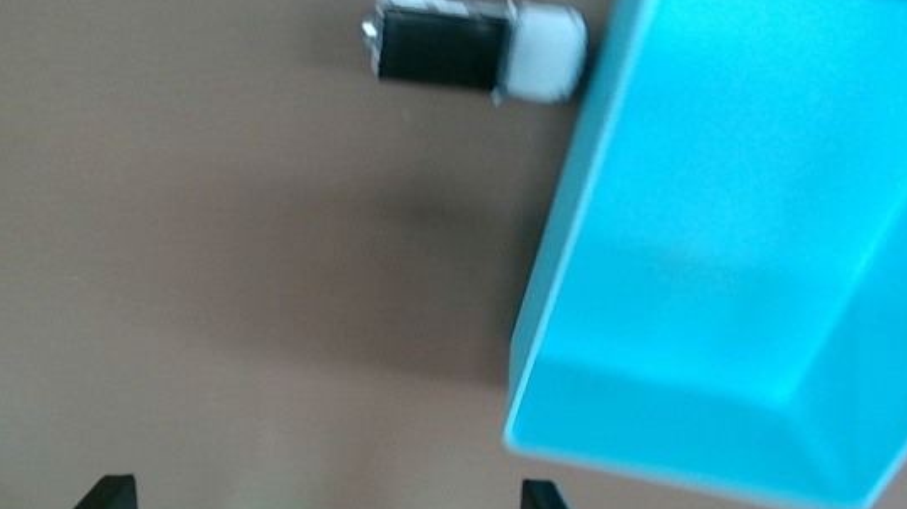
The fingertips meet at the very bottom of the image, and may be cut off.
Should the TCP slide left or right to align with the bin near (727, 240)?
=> Should be right.
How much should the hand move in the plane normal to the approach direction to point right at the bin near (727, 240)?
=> In gripper coordinates, pointing the fingers straight at the bin near (727, 240) calls for a shift of 25.5 cm right and 3.9 cm up.
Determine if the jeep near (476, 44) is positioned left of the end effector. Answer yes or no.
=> No.
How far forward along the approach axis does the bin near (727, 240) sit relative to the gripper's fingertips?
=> Estimated 28.8 cm.
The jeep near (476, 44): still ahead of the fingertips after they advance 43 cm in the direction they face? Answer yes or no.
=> No.
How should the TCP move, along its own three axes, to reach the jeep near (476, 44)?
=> It's 6.9 cm right, 15.7 cm up and 22.6 cm forward.
